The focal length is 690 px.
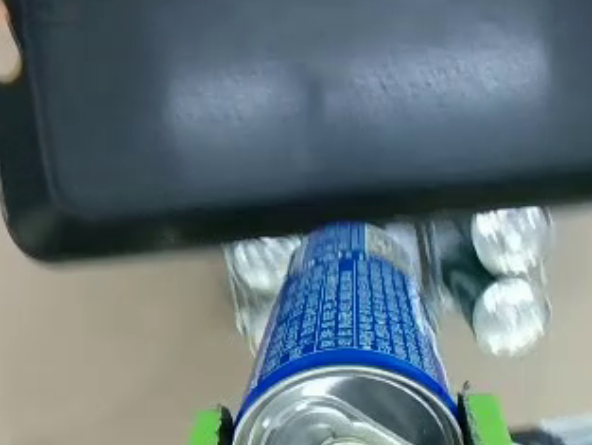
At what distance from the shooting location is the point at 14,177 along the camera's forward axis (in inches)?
13.96

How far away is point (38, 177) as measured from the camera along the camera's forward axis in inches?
14.37

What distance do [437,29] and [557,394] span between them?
378 millimetres

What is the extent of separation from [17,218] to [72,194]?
0.034 m

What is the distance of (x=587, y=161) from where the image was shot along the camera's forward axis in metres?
0.349

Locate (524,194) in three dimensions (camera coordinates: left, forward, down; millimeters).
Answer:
(-121, 349, -16)

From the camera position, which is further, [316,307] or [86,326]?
[86,326]

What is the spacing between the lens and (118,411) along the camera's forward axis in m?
0.591

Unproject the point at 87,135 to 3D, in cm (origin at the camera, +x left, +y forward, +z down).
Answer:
(11.4, 36.3, -4.8)

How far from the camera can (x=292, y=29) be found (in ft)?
1.135

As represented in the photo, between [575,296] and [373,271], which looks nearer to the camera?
[373,271]

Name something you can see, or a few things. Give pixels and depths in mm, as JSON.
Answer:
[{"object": "tray", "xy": [335, 17], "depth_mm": 344}]

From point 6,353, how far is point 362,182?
40.5cm

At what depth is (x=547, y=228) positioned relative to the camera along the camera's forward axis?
1.334ft

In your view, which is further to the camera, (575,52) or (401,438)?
(575,52)

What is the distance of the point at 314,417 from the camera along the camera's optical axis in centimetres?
13.8

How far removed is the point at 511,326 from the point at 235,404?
0.887ft

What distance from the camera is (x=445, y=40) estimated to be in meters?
0.342
